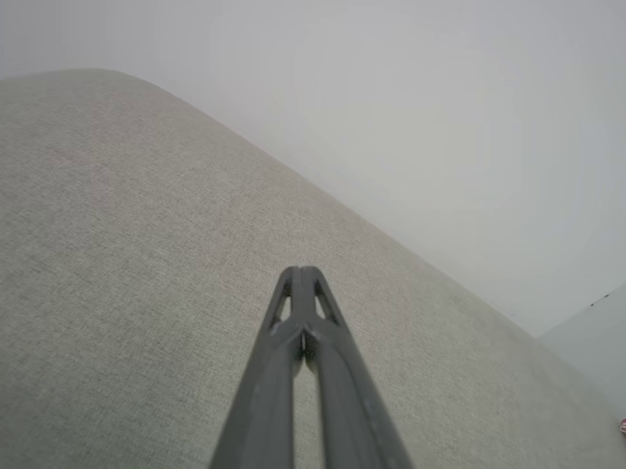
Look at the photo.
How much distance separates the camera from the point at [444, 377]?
27.4 cm
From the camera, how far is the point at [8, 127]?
23.2 cm
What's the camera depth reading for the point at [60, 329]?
16.5 cm
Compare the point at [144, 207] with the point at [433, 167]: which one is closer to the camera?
The point at [144, 207]
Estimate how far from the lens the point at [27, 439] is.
13.6 cm
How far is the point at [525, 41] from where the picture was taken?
47.3 cm
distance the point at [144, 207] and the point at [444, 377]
27.7 cm
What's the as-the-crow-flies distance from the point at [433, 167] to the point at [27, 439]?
62.6 cm
